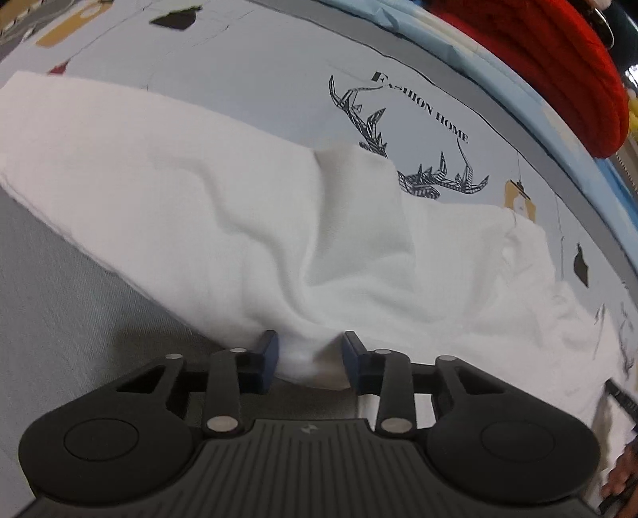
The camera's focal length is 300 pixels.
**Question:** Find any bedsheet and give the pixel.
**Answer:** 279,79

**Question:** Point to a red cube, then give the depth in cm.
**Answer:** no red cube in view

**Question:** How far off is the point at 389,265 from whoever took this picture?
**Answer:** about 17.1 centimetres

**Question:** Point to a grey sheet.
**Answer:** 59,310

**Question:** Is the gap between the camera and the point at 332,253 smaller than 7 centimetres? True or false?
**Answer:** false

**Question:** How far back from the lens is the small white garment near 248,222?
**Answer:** about 16.2 centimetres

